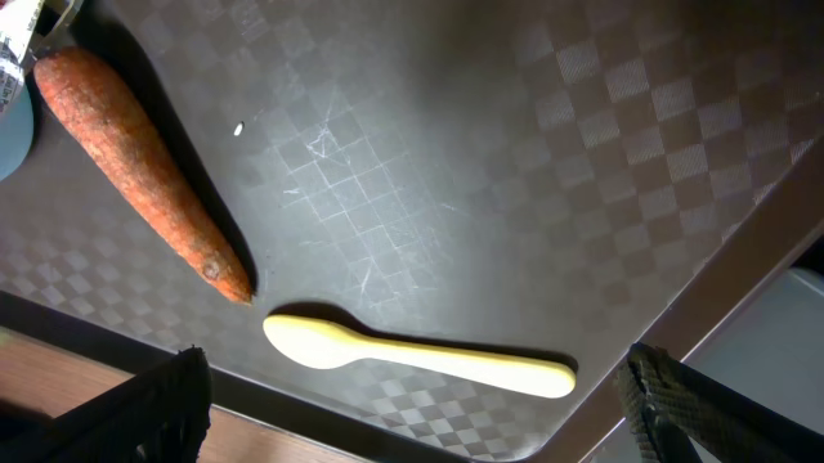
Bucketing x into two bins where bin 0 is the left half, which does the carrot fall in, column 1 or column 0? Column 0
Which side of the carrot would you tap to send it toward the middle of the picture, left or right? Left
